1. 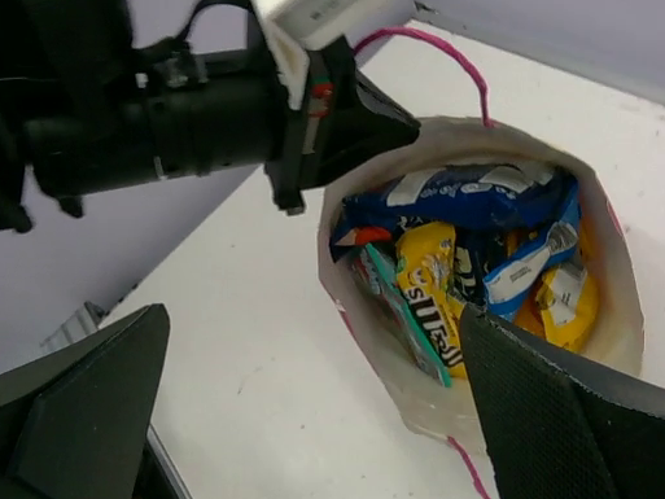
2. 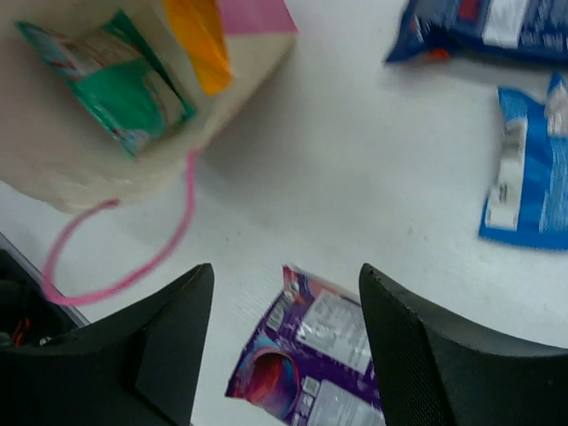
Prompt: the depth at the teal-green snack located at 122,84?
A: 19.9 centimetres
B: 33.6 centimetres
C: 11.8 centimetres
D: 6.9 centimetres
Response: B: 33.6 centimetres

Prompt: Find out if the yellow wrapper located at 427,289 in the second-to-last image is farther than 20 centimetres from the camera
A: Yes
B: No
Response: A: Yes

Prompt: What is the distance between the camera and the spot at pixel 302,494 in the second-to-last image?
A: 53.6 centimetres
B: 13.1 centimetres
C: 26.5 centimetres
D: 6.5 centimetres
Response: A: 53.6 centimetres

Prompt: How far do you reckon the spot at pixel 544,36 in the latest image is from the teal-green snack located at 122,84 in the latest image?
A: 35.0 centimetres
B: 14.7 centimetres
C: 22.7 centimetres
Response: A: 35.0 centimetres

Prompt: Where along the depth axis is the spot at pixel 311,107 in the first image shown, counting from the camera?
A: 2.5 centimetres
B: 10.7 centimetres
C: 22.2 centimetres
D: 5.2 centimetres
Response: C: 22.2 centimetres

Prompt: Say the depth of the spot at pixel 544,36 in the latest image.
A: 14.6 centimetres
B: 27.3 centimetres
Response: B: 27.3 centimetres

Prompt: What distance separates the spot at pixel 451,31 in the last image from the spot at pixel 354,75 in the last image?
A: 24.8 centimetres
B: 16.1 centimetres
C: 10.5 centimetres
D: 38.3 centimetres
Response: C: 10.5 centimetres

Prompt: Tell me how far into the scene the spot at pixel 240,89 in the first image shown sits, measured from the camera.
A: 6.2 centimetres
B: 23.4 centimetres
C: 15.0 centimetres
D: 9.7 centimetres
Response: B: 23.4 centimetres

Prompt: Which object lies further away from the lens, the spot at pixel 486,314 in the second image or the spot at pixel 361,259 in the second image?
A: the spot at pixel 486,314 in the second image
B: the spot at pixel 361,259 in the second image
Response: B: the spot at pixel 361,259 in the second image

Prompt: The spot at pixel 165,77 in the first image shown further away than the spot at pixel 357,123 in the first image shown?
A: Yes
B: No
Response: B: No

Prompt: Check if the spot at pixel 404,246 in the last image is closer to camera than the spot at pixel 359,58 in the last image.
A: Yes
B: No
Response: A: Yes

